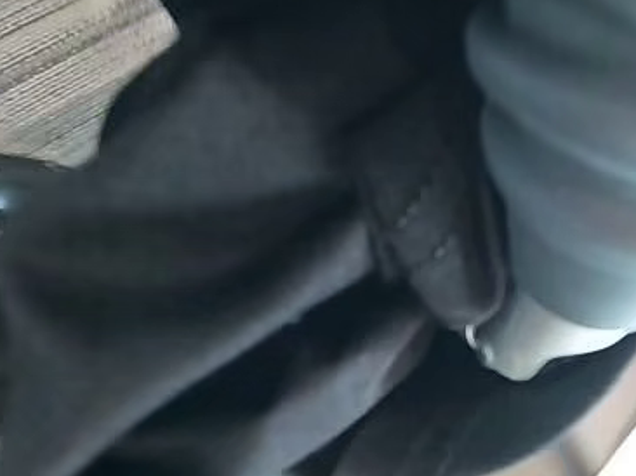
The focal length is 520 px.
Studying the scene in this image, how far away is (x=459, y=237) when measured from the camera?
8.0 centimetres

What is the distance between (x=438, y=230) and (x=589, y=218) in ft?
0.07

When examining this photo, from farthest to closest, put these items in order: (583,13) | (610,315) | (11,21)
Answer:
1. (11,21)
2. (610,315)
3. (583,13)

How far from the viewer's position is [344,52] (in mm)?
81

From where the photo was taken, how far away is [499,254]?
0.08 metres

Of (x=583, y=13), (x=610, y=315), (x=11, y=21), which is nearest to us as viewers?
(x=583, y=13)

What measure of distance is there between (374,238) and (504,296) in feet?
0.08

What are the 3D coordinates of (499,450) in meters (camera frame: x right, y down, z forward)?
(0.037, 0.044, 0.102)

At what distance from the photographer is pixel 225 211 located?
0.282ft

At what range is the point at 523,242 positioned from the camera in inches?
3.03

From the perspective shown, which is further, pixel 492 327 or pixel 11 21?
pixel 11 21

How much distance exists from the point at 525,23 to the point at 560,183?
21 mm

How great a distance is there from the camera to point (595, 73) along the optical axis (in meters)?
0.06

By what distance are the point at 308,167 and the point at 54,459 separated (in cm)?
6.4

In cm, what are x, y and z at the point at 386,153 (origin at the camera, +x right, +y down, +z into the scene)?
(1.0, -1.3, 7.9)

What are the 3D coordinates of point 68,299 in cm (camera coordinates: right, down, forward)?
(-3.9, 1.0, 9.2)

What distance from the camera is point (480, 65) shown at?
0.225 ft

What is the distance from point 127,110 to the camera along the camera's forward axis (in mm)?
88

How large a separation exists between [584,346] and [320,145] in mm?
58

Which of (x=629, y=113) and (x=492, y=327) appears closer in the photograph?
(x=629, y=113)

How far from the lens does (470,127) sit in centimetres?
7.8

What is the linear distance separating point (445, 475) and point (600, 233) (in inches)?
2.50

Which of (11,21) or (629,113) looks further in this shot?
(11,21)
